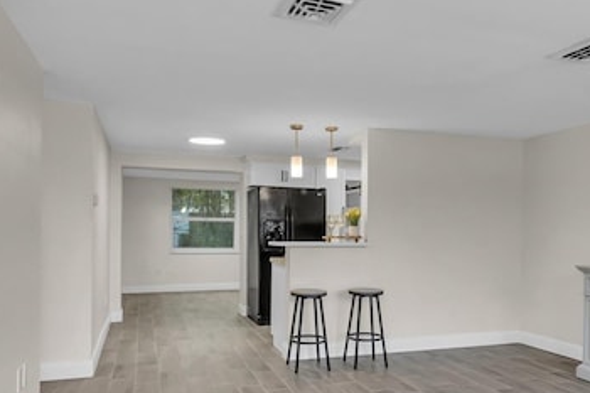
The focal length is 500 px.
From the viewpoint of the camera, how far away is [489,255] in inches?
221

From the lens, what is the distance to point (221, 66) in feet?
11.0

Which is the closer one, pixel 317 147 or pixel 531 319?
pixel 531 319

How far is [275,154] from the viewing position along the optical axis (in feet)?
23.6

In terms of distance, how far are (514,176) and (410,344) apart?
231cm

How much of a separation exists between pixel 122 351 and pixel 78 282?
1291 mm

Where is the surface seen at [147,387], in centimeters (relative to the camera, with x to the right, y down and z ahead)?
(-120, 156, 403)

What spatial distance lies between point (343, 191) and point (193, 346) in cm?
306

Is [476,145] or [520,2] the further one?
[476,145]

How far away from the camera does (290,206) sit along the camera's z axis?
22.5 feet

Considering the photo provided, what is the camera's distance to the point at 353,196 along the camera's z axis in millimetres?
9128

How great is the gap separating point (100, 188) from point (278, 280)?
207cm

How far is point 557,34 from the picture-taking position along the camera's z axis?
107 inches

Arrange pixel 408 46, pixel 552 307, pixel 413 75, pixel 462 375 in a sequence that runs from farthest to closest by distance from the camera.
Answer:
pixel 552 307 → pixel 462 375 → pixel 413 75 → pixel 408 46

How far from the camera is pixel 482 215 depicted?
5.62m

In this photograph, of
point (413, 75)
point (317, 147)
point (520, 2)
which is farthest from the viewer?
point (317, 147)

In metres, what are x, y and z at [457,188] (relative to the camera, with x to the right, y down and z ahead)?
(1.82, -0.08, 5.55)

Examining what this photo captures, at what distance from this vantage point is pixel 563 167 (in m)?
5.19

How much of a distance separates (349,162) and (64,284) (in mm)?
4476

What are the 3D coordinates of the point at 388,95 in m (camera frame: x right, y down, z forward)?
(0.74, -0.79, 3.99)

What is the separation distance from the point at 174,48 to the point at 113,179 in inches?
172

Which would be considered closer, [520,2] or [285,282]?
[520,2]

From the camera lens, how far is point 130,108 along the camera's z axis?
15.0 feet
